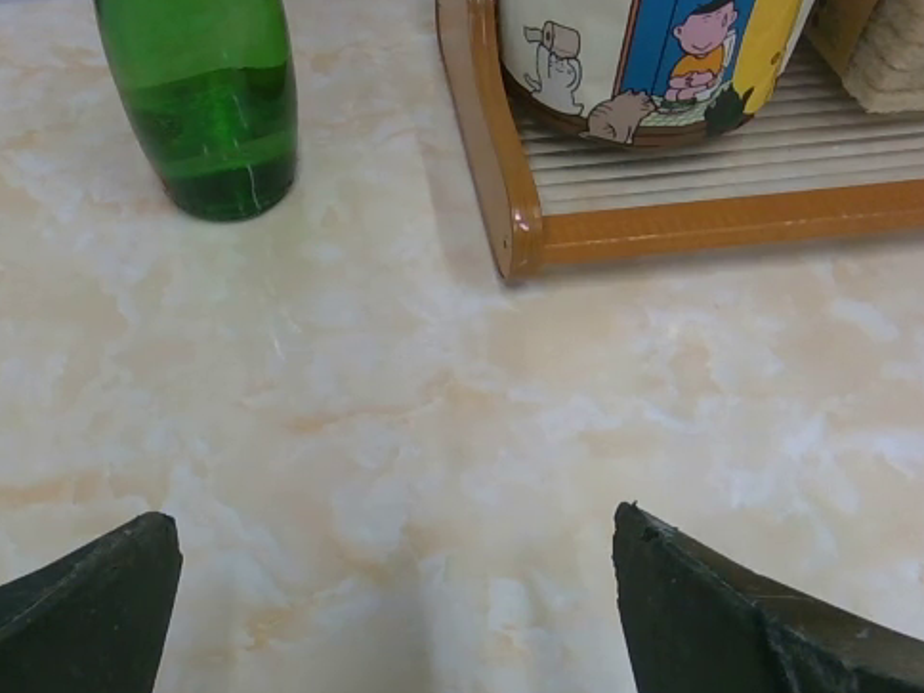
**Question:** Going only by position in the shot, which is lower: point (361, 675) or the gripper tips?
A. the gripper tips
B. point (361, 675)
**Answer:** B.

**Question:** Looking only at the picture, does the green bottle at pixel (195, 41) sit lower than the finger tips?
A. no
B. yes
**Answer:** A.

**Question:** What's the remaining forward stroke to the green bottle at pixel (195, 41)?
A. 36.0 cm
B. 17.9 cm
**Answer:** B.

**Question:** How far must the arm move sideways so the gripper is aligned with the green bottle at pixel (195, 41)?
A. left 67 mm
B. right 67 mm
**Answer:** A.

